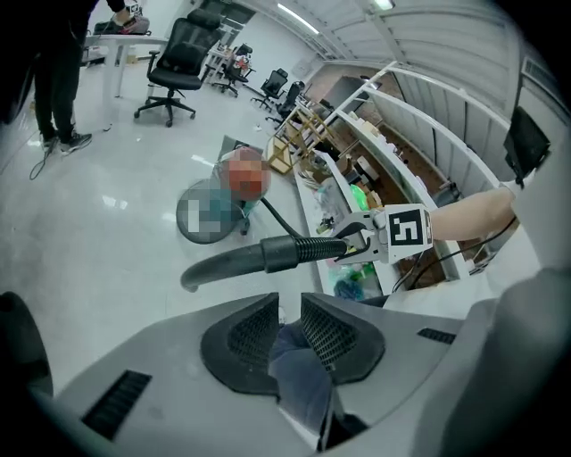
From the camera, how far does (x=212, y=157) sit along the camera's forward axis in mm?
1041

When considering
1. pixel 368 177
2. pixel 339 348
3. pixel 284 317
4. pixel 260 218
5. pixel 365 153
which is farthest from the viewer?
pixel 365 153

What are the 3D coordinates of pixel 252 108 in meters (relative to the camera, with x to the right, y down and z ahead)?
(-0.846, -2.733, 2.415)

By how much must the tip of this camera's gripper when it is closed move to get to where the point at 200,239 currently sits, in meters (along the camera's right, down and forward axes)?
(-0.429, 0.002, 0.461)

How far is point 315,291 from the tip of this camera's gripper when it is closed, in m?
1.092

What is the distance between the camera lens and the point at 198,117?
115.9 cm

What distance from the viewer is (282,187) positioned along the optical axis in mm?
1512

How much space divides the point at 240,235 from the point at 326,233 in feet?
2.334

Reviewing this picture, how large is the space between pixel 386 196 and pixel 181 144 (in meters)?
2.088

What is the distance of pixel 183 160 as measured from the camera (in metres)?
0.825

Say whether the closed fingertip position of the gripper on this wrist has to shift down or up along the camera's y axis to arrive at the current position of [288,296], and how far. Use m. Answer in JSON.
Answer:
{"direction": "down", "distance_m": 0.432}

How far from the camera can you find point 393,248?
0.177 metres

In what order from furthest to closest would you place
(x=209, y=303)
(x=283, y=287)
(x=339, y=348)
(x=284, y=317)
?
1. (x=283, y=287)
2. (x=284, y=317)
3. (x=209, y=303)
4. (x=339, y=348)

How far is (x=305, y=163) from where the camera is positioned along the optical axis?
1.593 meters

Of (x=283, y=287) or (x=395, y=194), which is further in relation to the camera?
(x=395, y=194)

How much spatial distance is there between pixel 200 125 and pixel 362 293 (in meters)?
2.415

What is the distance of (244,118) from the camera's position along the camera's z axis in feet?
6.156

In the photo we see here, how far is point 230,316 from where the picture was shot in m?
0.069

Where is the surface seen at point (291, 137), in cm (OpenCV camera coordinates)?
(2.3, -99.0, 129.9)

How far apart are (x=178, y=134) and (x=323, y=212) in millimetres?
1633

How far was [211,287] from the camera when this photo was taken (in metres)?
0.621

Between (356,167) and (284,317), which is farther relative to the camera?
(356,167)

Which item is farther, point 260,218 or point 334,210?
point 334,210

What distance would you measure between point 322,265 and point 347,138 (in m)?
2.034

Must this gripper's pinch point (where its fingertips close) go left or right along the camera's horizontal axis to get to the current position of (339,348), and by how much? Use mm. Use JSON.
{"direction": "right", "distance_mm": 25}

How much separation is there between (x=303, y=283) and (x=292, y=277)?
123 millimetres

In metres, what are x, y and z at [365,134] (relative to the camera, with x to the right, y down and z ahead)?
(0.640, -0.790, 0.909)
